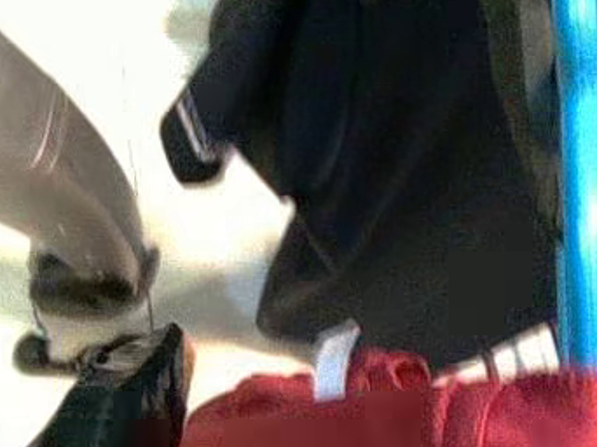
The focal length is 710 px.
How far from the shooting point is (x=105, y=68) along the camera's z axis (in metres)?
0.981

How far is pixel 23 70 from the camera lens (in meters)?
0.418

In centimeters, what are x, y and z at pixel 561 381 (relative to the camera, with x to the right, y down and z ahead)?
(3.2, 1.9, 8.2)

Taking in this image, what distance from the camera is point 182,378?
0.338 feet

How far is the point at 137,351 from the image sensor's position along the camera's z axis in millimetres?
96

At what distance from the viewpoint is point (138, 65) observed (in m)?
0.990

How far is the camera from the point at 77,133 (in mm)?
464

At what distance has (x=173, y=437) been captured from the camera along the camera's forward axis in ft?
0.317

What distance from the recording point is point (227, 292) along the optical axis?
901 mm

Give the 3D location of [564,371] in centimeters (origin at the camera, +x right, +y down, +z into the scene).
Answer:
(3.2, 1.8, 8.2)

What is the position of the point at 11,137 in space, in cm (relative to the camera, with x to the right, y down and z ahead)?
(-16.2, -4.9, 41.1)

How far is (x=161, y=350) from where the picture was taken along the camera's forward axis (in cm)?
9.6
